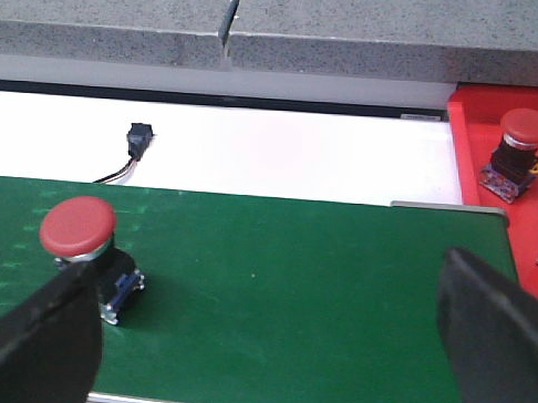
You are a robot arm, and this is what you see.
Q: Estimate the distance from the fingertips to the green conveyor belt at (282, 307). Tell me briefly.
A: approx 22.3cm
